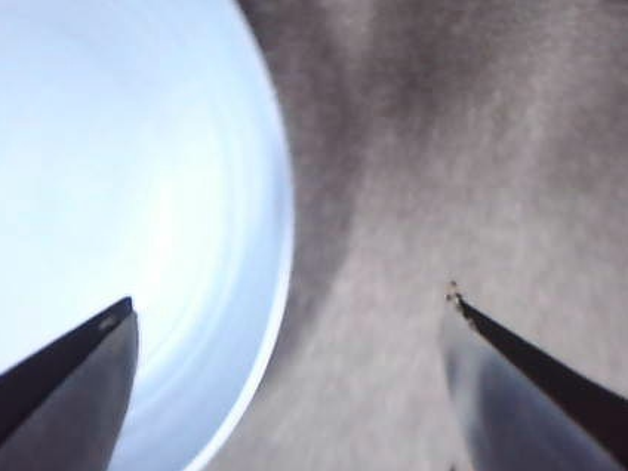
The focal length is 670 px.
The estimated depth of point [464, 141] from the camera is 6.8 in.
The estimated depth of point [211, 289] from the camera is 7.6 in.
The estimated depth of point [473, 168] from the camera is 6.8 in.
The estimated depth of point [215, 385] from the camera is 7.3 in.
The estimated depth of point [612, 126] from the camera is 6.4 in.
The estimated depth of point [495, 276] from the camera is 6.9 in.
